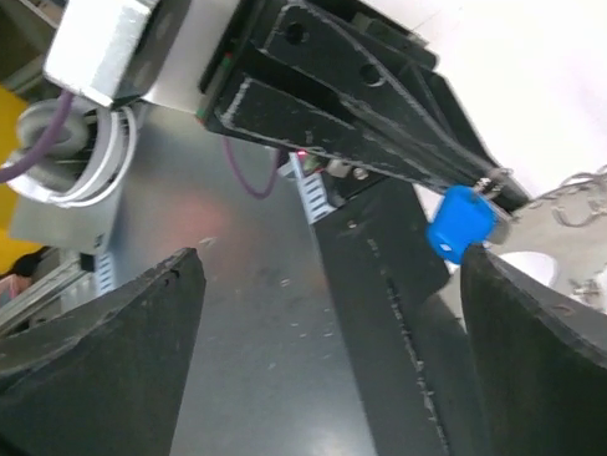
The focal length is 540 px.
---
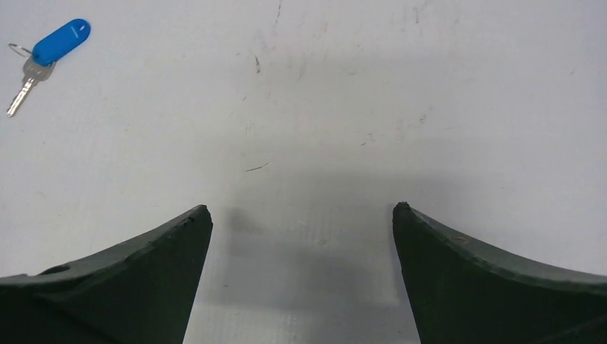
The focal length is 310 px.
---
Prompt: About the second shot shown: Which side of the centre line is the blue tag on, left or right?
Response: Left.

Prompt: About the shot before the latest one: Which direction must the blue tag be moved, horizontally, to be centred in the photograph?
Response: Left.

